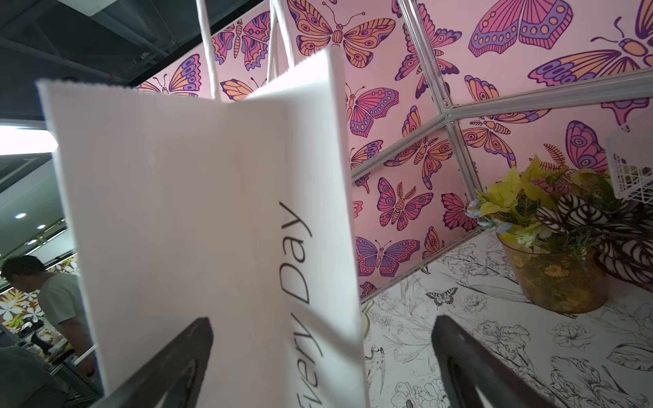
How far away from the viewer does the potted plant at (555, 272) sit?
17.9in
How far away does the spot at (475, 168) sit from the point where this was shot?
30.9in
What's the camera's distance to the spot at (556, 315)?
19.4in
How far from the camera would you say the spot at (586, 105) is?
16.6in
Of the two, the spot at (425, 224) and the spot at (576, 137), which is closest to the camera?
the spot at (576, 137)
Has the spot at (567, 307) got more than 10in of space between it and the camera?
yep
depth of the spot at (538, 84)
18.8in
